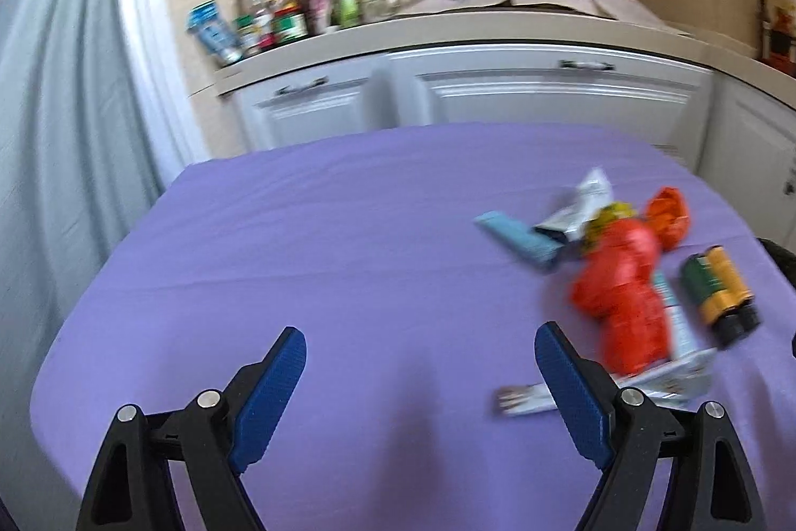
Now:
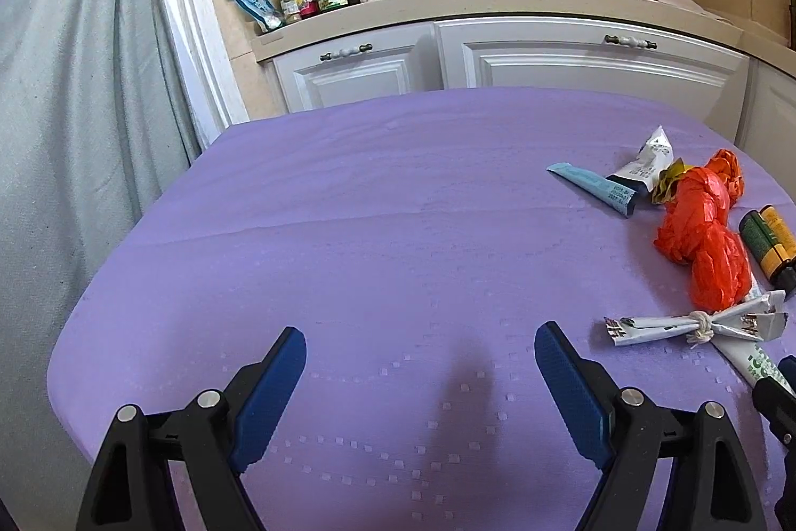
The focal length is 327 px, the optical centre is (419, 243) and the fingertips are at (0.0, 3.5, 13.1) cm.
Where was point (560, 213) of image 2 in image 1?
[480, 270]
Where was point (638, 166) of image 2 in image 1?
[568, 213]
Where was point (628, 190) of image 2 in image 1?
[548, 244]
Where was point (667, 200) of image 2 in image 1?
[594, 251]
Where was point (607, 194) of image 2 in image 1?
[526, 250]
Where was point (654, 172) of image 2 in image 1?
[583, 219]
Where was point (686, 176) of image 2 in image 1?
[609, 230]
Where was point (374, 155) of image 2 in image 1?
[311, 207]
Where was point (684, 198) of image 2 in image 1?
[603, 255]
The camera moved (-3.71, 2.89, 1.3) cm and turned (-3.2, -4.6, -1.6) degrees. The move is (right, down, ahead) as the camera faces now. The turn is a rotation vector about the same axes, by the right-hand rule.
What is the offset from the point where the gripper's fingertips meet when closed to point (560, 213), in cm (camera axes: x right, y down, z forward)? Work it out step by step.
Same point in image 1: (480, 270)
Lens distortion: too large to triangulate
Depth by eye: about 20.8 cm
Right of the camera: about 9.6 cm
Down from the camera: about -2.1 cm
Offset = (right, down, depth) - fingertips = (9.6, -2.1, 20.8) - (0.0, 3.5, 13.1) = (9.6, -5.6, 7.7) cm
Between the fingers? no
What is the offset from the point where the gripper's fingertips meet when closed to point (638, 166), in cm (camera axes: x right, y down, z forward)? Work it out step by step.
Same point in image 1: (568, 213)
Lens distortion: too large to triangulate
Depth by eye: about 20.0 cm
Right of the camera: about 16.4 cm
Down from the camera: about -5.8 cm
Offset = (right, down, depth) - fingertips = (16.4, -5.8, 20.0) - (0.0, 3.5, 13.1) = (16.4, -9.3, 6.9) cm
Between the fingers? no
